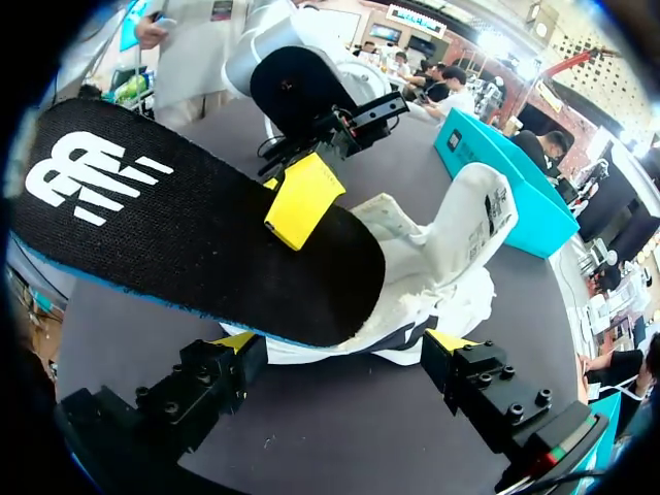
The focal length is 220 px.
I'd like the distance from the camera to the spot at pixel (417, 150).
[A] 49cm
[B] 91cm
[A] 49cm
i need the depth for the spot at pixel (282, 331)
[A] 5cm
[B] 8cm
[B] 8cm
Find the real distance, not the image one, between the spot at pixel (279, 435) and the spot at pixel (351, 116).
[A] 26cm
[B] 121cm
[C] 56cm
[D] 12cm
[A] 26cm
Camera-to-spot at pixel (351, 116) range?
[A] 18cm
[B] 13cm
[C] 26cm
[B] 13cm
What's the depth of the spot at pixel (254, 113) in this frame?
[A] 44cm
[B] 128cm
[C] 75cm
[D] 26cm
[A] 44cm
What's nearer the camera in this picture, the spot at pixel (337, 151) or the spot at pixel (279, 435)?
[A] the spot at pixel (337, 151)
[B] the spot at pixel (279, 435)
[A] the spot at pixel (337, 151)
